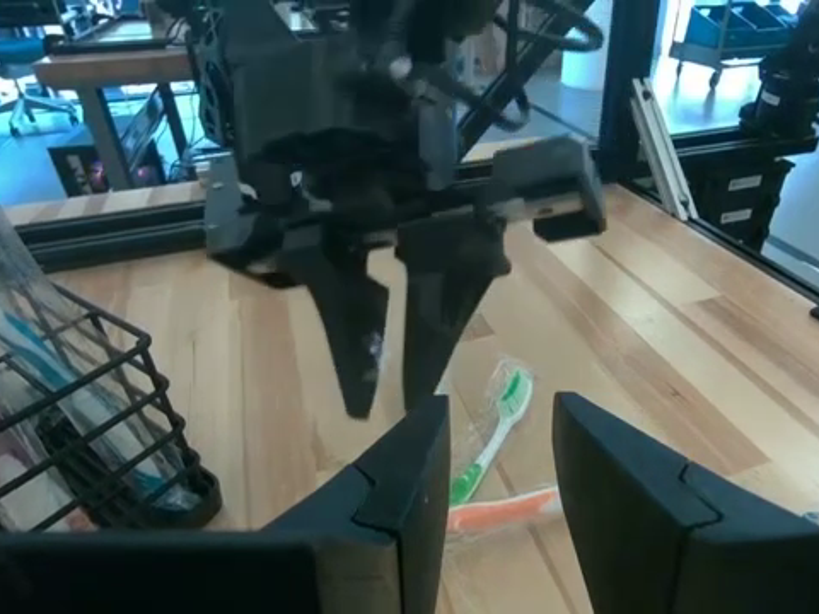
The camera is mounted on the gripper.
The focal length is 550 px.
The approach-axis offset between the TCP and the toothbrush @ x=514, y=399 is 0.188 meters.
Measured left/right from the fingertips, the toothbrush @ x=514, y=399 sits 0.023 meters right.
